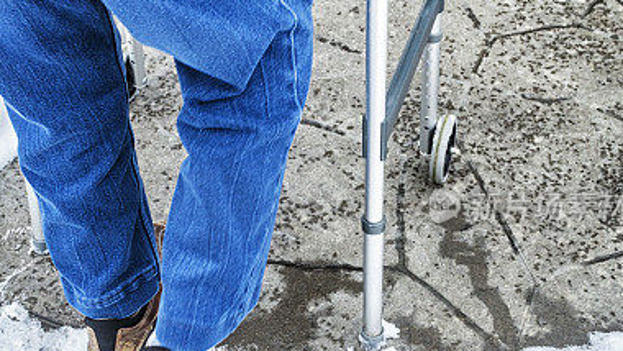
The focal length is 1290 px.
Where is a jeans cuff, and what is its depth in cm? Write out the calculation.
Location: (118, 297)
Opposite edges: (76, 309), (158, 284)
Apparent size = sqrt((158 - 76)^2 + (309 - 284)^2) = 86 px
Real size ≈ 11.4 cm
Distance = focal length * real size / apparent size = 1290 * 11.4 / 86 = 171.0 cm
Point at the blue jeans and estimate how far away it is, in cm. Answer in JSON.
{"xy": [90, 115], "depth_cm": 150.3}
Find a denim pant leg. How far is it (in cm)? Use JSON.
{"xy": [222, 113], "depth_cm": 142.4}
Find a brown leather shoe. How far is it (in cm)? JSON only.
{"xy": [125, 335], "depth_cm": 173.9}
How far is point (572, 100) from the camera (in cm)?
230.3
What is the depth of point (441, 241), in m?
2.028
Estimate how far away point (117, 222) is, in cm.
161.3
